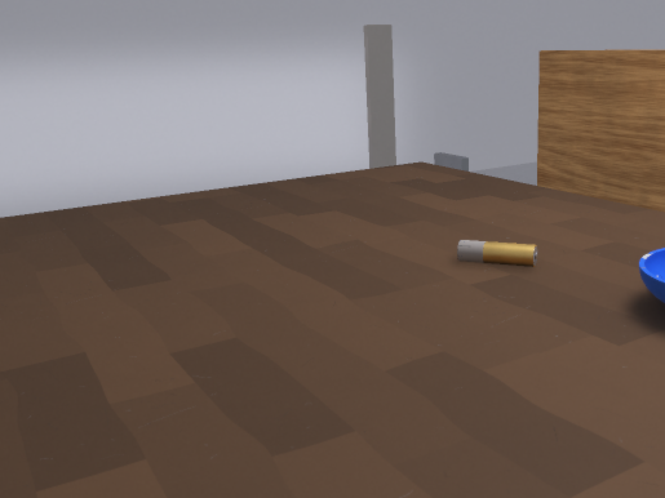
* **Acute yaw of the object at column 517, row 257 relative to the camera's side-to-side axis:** 26 deg
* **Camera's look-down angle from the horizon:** 15 deg
